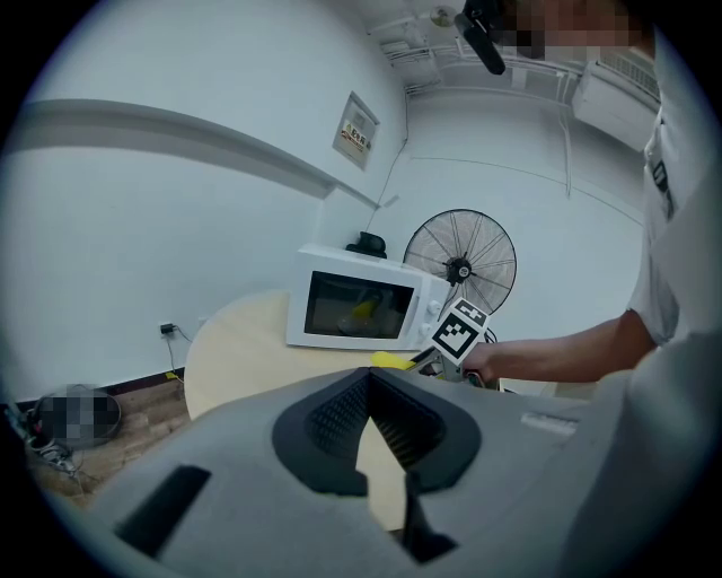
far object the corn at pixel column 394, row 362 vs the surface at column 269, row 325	the surface at column 269, row 325
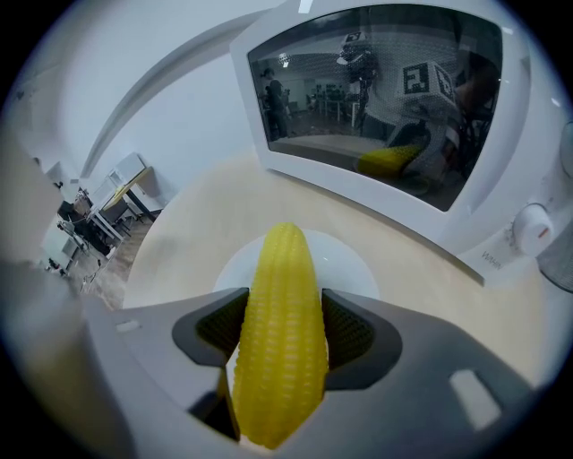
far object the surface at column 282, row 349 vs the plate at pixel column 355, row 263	the plate at pixel column 355, row 263
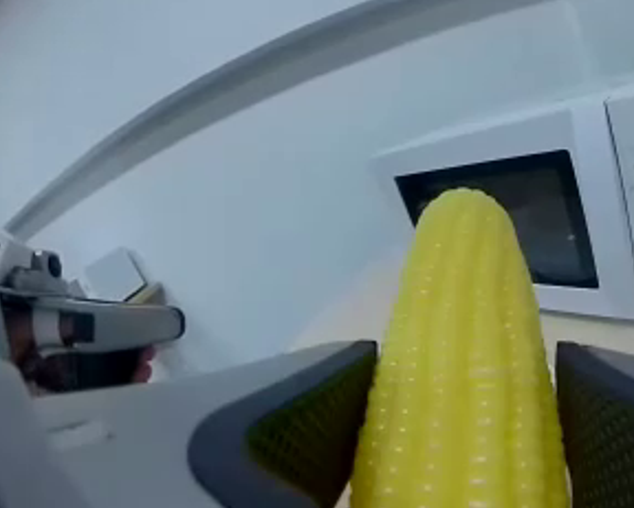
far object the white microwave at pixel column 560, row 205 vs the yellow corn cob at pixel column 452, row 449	the white microwave
